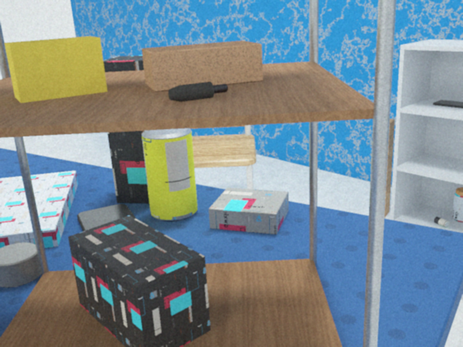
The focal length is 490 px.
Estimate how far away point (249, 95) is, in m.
0.323
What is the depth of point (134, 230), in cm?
46.1
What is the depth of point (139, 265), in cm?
39.9
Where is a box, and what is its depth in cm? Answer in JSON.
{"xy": [141, 284], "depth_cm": 37.3}
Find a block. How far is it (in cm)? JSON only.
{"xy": [56, 68], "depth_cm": 34.3}
